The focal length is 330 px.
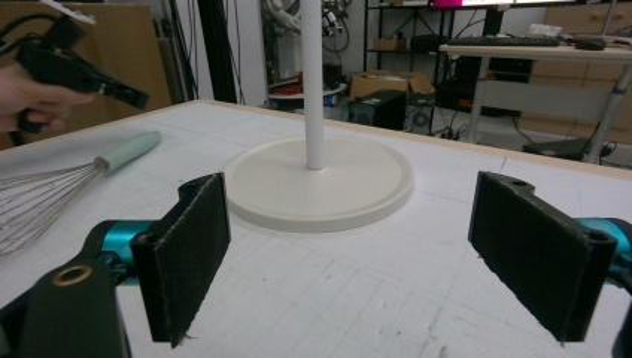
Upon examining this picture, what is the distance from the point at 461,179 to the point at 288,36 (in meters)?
3.24

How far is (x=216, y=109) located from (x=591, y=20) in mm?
2289

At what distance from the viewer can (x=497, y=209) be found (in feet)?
0.30

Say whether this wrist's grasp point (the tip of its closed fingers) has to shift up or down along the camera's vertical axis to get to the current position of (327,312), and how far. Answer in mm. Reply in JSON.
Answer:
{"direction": "down", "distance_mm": 76}

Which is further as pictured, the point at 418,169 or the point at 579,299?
the point at 418,169

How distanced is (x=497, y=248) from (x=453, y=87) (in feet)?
10.39

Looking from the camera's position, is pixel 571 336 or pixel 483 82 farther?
pixel 483 82

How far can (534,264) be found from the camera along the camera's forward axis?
78 millimetres

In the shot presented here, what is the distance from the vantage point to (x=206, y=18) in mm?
1304

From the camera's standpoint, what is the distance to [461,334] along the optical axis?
0.18 metres

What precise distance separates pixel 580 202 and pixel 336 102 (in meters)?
3.01

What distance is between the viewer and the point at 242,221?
0.29 m

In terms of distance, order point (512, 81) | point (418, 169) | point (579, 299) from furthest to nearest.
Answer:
point (512, 81), point (418, 169), point (579, 299)

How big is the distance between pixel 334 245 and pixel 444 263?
8.2cm

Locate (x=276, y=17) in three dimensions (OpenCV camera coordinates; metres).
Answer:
(-0.360, -1.472, 2.949)

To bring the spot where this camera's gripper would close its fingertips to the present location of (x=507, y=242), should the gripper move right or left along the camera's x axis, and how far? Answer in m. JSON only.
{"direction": "right", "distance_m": 0.043}

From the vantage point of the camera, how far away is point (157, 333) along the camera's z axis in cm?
6.6

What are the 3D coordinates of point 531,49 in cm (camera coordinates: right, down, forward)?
(82.6, -49.2, 123.1)

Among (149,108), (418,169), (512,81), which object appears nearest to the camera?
(418,169)

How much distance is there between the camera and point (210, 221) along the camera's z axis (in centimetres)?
8.7

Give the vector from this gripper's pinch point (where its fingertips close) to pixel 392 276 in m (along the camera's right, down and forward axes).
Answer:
(0.044, 0.061, 0.111)

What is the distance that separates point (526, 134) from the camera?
2372 mm

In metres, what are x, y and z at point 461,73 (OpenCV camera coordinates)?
(1.272, -0.914, 2.822)

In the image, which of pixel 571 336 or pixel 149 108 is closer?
pixel 571 336

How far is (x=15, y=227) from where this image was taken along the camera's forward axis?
0.969 feet

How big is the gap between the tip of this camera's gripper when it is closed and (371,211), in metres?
0.17
